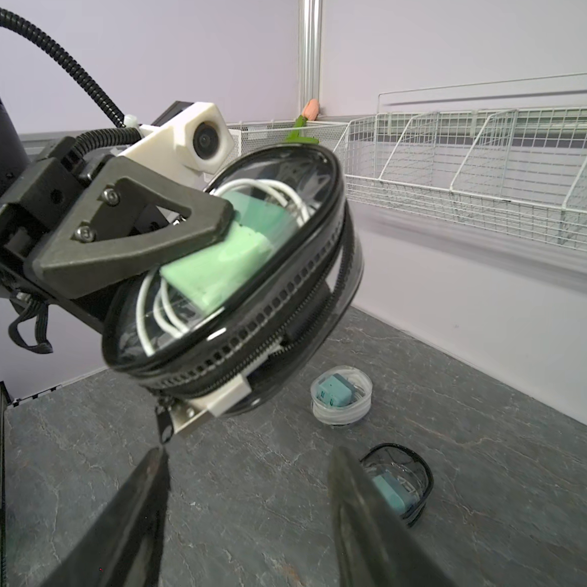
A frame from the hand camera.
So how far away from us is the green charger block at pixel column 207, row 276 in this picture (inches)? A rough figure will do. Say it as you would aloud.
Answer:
Four inches
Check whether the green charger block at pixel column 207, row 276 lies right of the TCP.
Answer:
No
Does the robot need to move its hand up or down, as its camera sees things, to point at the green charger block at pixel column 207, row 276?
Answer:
Up
